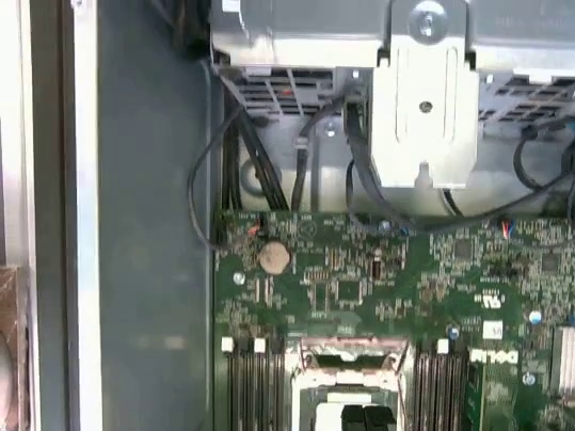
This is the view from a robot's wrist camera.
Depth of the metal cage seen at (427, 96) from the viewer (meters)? Estimated at 0.191 meters.
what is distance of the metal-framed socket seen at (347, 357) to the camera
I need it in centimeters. Close to 27.7 centimeters.
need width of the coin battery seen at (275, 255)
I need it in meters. Looks like 0.020 meters.
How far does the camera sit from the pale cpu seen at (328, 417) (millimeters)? The depth is 277 millimeters.
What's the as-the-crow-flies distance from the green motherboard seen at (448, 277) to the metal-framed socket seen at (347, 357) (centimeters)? Approximately 8.5 centimeters.
